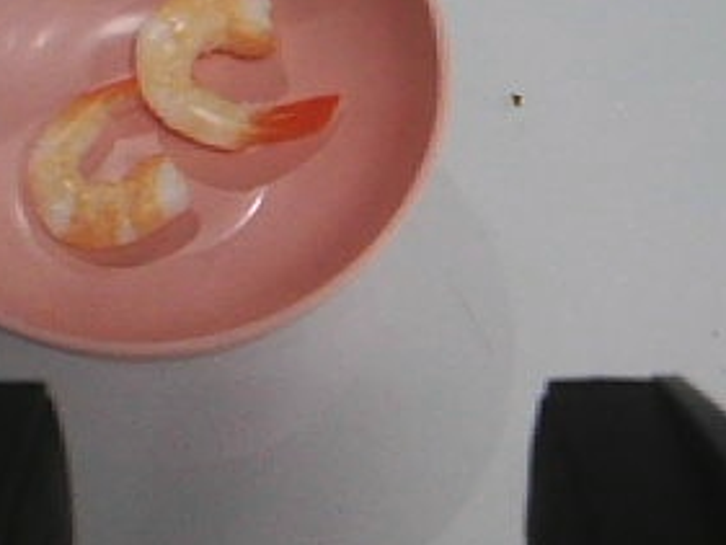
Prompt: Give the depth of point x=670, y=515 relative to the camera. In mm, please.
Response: Roughly 98mm

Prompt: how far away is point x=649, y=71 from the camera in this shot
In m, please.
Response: Roughly 0.353m

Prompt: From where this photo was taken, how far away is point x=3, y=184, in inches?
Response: Roughly 12.3in

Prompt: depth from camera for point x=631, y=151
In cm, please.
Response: Roughly 34.4cm

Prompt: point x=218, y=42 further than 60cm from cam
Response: No

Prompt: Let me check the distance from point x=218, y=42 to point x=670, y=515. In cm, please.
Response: Roughly 24.5cm

